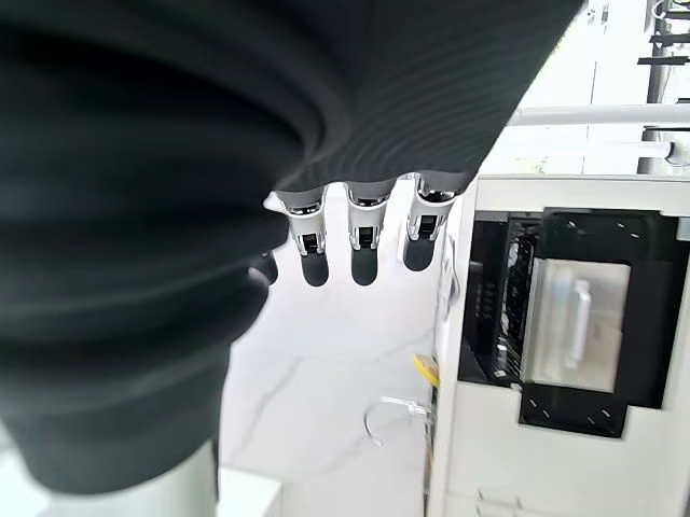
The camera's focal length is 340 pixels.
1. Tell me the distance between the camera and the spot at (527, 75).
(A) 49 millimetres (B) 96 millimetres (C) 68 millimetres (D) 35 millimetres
C
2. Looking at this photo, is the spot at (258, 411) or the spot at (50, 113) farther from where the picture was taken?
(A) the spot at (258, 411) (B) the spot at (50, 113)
A
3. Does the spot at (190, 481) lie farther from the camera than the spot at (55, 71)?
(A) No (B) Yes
B
